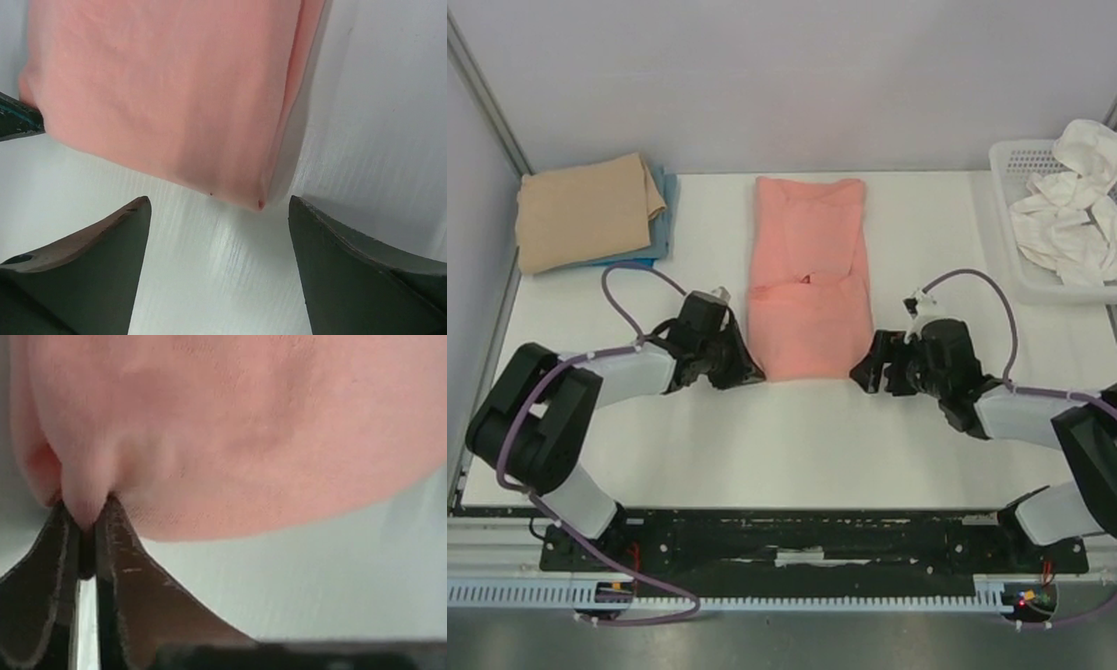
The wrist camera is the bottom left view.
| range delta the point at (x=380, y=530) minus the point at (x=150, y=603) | 180 millimetres |
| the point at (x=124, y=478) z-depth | 137 millimetres |
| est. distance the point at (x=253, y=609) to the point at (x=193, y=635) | 156 millimetres |
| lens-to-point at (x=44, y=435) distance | 125 millimetres |
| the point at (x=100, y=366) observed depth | 122 millimetres |
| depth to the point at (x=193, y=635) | 77 millimetres |
